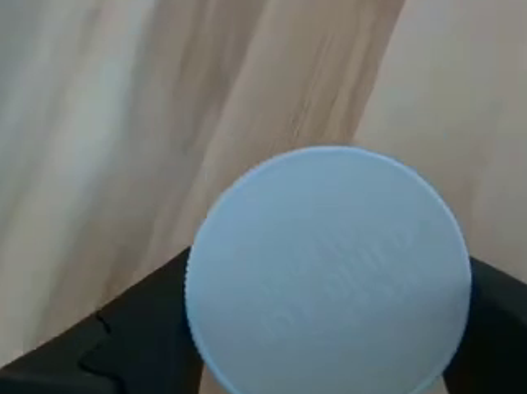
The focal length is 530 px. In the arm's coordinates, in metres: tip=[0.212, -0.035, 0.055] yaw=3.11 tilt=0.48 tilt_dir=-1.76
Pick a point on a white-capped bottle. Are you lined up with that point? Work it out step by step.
White-capped bottle: pixel (329, 307)
Going straight down, the gripper lands at: (313, 270)
Gap right in the image ~ -0.002 m
Gap up in the image ~ -0.005 m
Image right, in the arm's axes = (cos(yaw), sin(yaw)) = (cos(3.11), sin(3.11)) = (-1.000, 0.032)
Image up, in the arm's axes = (-sin(yaw), cos(yaw)) = (-0.032, -1.000)
Move = gap right * image right + gap up * image up = -0.002 * (-1.000, 0.032) + (-0.005) * (-0.032, -1.000) = (0.002, 0.005) m
New position = tip + move = (0.212, -0.035) + (0.002, 0.005) = (0.214, -0.030) m
Distance to move = sqrt(0.002**2 + 0.005**2) = 0.005 m
Lined up (within 0.02 m)? 0.005 < 0.02, so yes
